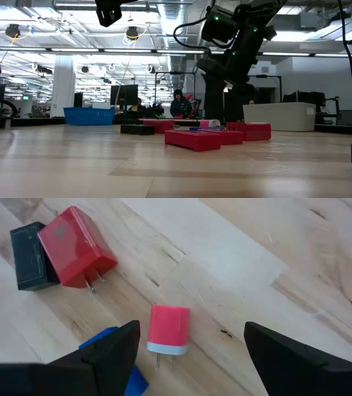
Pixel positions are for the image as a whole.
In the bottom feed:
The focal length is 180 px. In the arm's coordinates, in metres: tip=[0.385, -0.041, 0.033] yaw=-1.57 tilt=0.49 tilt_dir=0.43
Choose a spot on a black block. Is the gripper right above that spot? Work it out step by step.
Black block: pixel (30, 254)
Where the gripper would land: (200, 324)
Gap right in the picture ≈ -0.161 m
Gap up in the picture ≈ 0.065 m
Picture right, in the arm's axes = (cos(yaw), sin(yaw)) = (cos(-1.57), sin(-1.57)) = (0.001, -1.000)
Picture up, in the arm's axes = (-sin(yaw), cos(yaw)) = (1.000, 0.001)
Move = gap right · picture right + gap up · picture up = -0.161 · (0.001, -1.000) + 0.065 · (1.000, 0.001) = (0.065, 0.161) m
Target = tip + move = (0.385, -0.041) + (0.065, 0.161) = (0.450, 0.120) m
Length of the move = √(0.065² + 0.161²) = 0.174 m
Lined up (within 0.02 m)? 0.174 ≥ 0.02, so no
